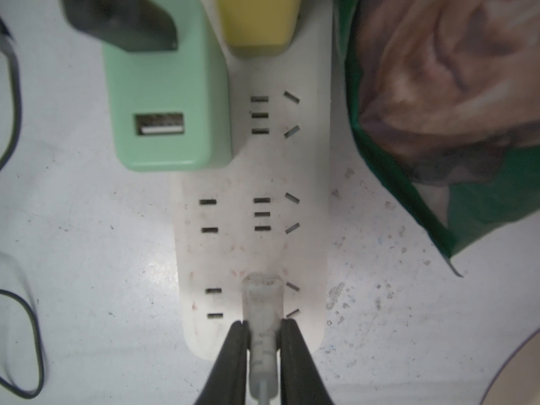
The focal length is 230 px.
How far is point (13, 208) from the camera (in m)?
0.13
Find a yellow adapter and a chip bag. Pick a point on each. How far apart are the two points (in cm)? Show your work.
Yellow adapter: pixel (258, 25), depth ≈ 7.7 cm
Chip bag: pixel (474, 104), depth ≈ 5.7 cm
Gap across the image ≈ 6.4 cm
Depth gap = 7.7 − 5.7 = 2.0 cm
Distance = √(gap across the image² + depth gap²) = √(6.4² + 2.0²) = 6.7 cm
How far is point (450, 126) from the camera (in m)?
0.06
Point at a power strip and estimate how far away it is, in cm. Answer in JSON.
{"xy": [230, 252], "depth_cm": 11.0}
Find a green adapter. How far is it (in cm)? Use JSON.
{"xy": [166, 104], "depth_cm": 5.6}
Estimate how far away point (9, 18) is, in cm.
11.8
